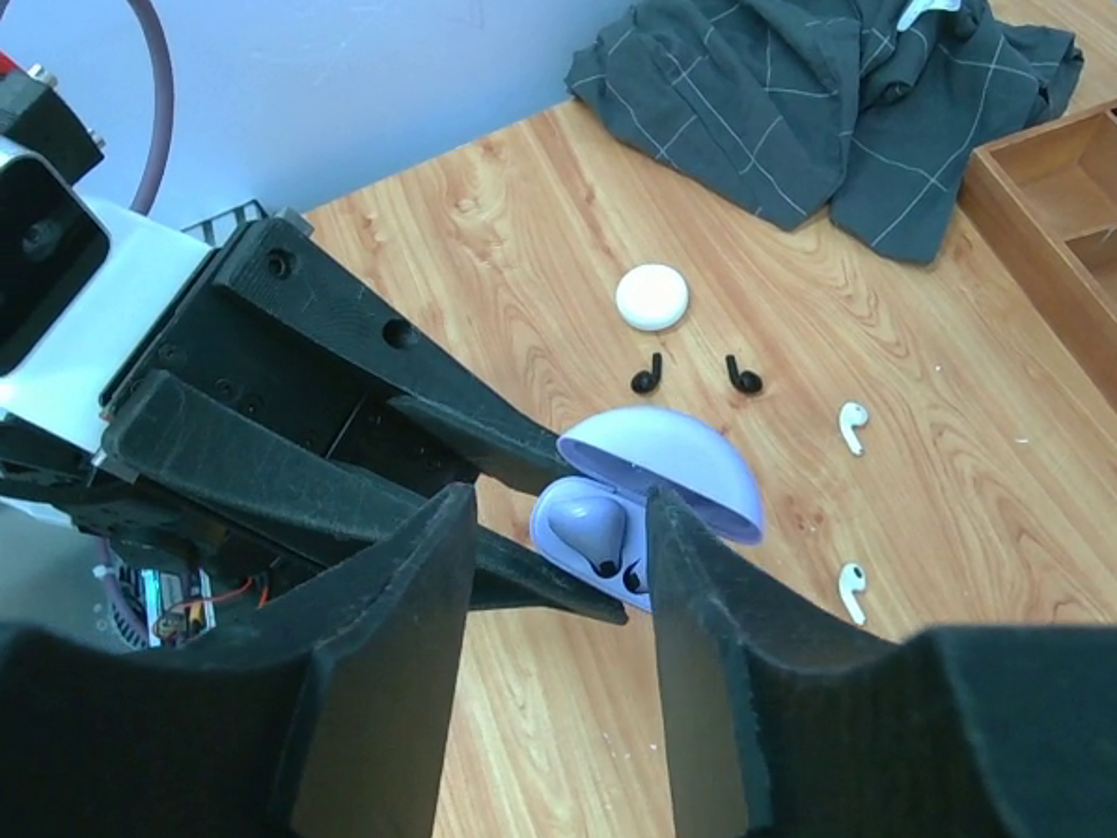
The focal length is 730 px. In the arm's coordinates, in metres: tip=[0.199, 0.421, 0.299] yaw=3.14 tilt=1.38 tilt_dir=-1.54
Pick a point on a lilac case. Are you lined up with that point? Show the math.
Lilac case: pixel (631, 450)
Where the gripper would land if lowered vertically: (566, 517)
Error right in the image ≈ 0.016 m
Error up in the image ≈ 0.009 m
Image right, in the arm's axes = (cos(yaw), sin(yaw)) = (cos(3.14), sin(3.14)) = (-1.000, 0.002)
Image up, in the arm's axes = (-sin(yaw), cos(yaw)) = (-0.002, -1.000)
Move = error right × image right + error up × image up = 0.016 × (-1.000, 0.002) + 0.009 × (-0.002, -1.000) = (-0.016, -0.009) m
Target = tip + move = (0.199, 0.421) + (-0.016, -0.009) = (0.183, 0.412) m
Distance to move = √((-0.016)² + (-0.009)²) = 0.018 m
Lined up (within 0.02 m)? 0.018 < 0.02, so yes
